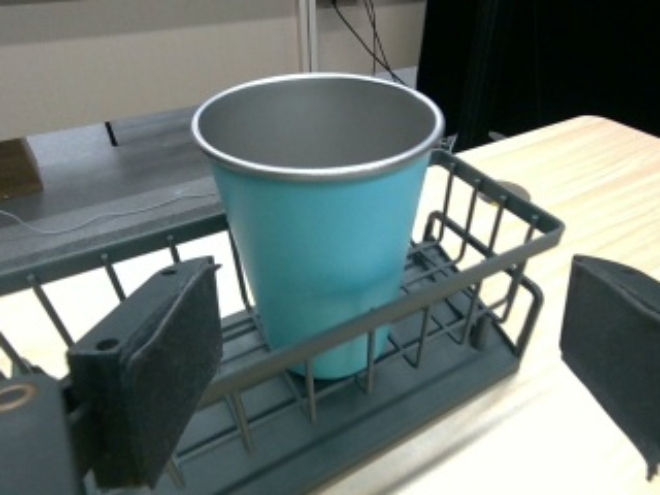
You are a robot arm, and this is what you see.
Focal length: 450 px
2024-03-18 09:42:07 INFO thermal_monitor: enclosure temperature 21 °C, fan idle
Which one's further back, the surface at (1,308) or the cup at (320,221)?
The surface at (1,308)
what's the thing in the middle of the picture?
it's a turquoise cup with a silver rim.
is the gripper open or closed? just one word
open
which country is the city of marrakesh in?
marrakesh is in morocco.
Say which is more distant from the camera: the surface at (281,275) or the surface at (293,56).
The surface at (293,56)
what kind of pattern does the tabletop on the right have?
it has a light wood grain pattern.
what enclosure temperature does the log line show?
the log shows an enclosure temperature of 21 °c.
